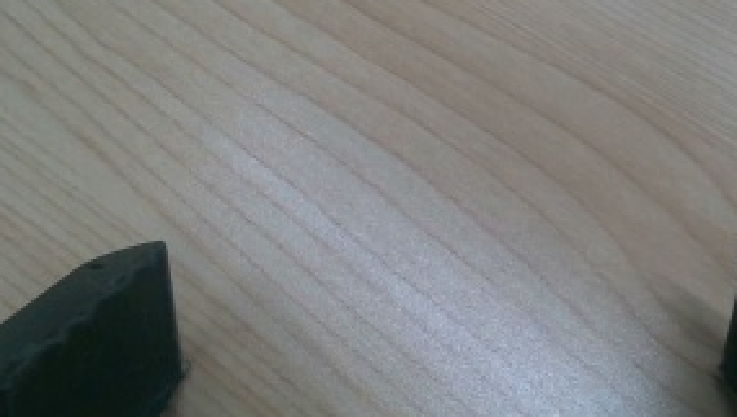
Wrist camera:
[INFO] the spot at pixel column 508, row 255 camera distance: 10.4 centimetres
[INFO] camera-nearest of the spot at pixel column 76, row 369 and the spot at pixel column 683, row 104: the spot at pixel column 76, row 369
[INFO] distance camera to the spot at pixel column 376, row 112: 12.1 centimetres
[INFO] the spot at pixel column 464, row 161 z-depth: 11.4 centimetres
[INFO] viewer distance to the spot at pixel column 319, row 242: 10.7 centimetres
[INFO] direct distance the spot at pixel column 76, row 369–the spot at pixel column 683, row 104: 12.1 centimetres
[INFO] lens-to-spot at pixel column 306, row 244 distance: 10.7 centimetres
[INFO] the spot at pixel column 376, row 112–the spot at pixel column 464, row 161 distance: 2.2 centimetres
